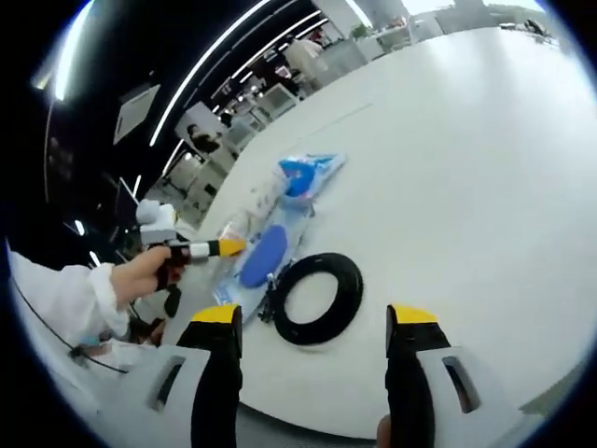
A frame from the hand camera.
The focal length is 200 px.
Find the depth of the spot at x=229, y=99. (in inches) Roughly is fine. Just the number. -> 117
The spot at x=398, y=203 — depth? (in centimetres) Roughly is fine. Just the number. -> 21
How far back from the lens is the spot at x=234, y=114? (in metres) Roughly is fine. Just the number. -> 3.01
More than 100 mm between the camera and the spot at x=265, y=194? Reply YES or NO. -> YES
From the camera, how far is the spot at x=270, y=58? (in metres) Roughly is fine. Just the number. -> 2.54
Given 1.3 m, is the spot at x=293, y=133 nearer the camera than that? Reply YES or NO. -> YES
